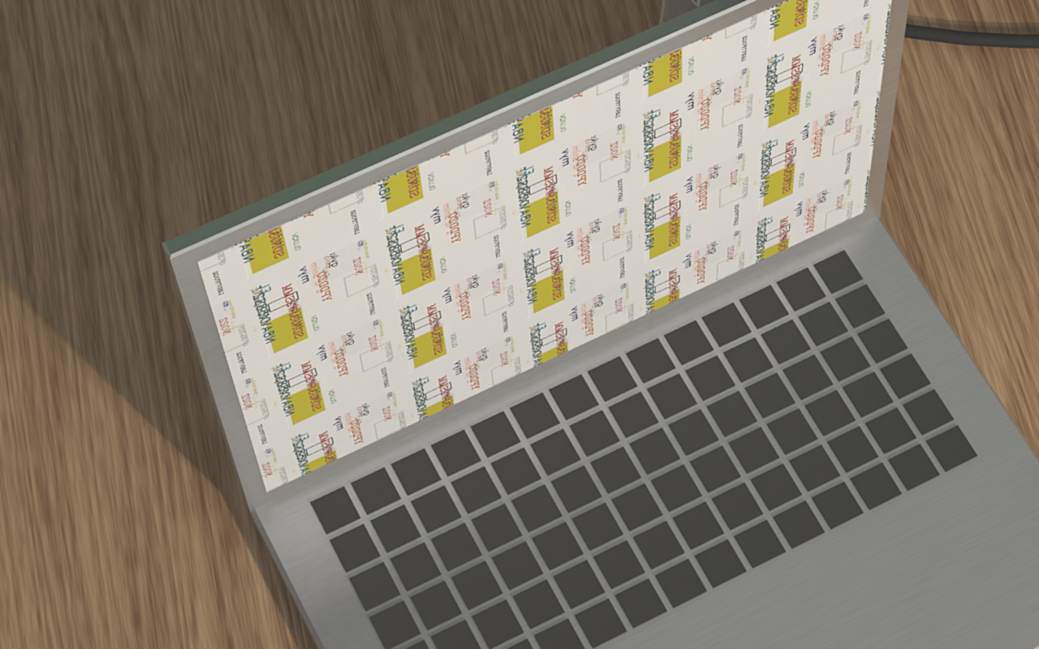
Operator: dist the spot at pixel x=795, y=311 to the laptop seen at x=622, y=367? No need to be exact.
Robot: approximately 8 cm
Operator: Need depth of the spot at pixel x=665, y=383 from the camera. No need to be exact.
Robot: approximately 101 cm
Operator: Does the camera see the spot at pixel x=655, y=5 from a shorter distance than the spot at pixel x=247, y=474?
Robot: nope
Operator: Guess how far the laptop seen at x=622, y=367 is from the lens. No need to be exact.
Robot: approximately 101 cm
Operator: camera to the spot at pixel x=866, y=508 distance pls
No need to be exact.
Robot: approximately 98 cm
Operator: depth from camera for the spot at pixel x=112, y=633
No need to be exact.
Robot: approximately 97 cm
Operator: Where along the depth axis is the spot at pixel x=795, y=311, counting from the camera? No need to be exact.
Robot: approximately 102 cm
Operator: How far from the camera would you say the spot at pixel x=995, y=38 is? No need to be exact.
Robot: approximately 109 cm
